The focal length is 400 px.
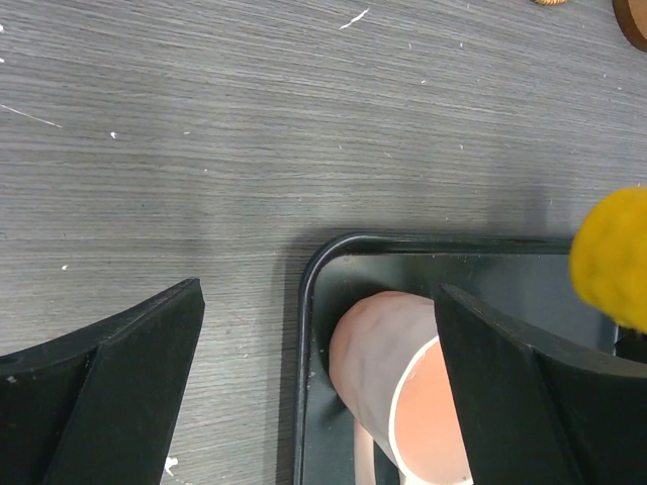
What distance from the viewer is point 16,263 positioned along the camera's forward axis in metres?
0.194

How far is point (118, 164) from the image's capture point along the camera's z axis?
0.206 m

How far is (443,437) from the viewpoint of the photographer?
0.229 metres

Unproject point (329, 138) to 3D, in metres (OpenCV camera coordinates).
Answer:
(0.003, -0.066, 0.249)

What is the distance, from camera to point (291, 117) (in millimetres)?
238

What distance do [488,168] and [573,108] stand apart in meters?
0.104

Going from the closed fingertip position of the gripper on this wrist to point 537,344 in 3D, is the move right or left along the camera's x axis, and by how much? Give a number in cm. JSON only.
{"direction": "right", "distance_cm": 4.9}

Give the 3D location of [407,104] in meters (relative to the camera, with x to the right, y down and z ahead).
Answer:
(0.057, -0.095, 0.267)

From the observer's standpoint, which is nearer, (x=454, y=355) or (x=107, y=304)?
(x=454, y=355)

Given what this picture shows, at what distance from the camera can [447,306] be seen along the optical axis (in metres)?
0.134

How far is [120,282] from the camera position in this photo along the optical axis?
0.697 feet

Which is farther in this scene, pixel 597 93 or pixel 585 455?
pixel 597 93

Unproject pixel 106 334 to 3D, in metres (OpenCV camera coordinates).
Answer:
(-0.050, 0.021, 0.090)

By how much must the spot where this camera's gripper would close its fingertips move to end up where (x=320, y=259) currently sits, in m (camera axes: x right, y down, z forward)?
(0.001, -0.008, 0.079)

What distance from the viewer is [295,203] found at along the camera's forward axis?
0.245 metres

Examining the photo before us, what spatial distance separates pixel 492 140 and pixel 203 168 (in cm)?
21.2

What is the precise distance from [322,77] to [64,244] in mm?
173

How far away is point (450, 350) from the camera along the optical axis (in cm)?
13.1

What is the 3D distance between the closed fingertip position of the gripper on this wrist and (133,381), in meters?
0.072

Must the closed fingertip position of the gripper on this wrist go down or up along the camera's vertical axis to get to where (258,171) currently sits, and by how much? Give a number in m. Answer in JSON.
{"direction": "up", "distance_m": 0.060}

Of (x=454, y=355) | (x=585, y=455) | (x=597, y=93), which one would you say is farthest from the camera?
(x=597, y=93)

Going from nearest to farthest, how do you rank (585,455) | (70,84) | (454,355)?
(585,455)
(454,355)
(70,84)

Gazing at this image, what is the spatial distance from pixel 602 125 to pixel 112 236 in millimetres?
391

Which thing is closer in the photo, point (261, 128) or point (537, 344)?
point (537, 344)

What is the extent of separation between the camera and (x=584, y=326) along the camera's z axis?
1.170ft

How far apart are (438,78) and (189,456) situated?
29.4cm

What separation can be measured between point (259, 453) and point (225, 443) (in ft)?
0.078
